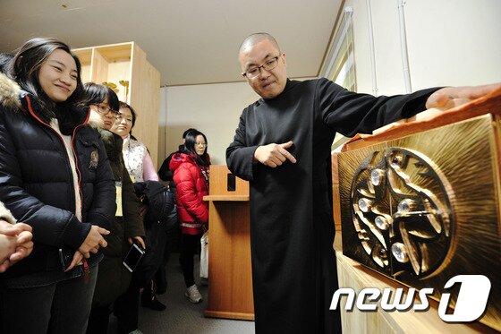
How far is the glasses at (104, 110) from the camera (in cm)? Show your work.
Opposite edges: (92, 106), (118, 113)
Real size: about 14.8 cm
Size in pixels = sqrt((118 - 92)^2 + (113 - 106)^2) = 27 px
Focal length: about 220 px
Depth = focal length * real size / size in pixels = 220 * 14.8 / 27 = 120.6 cm
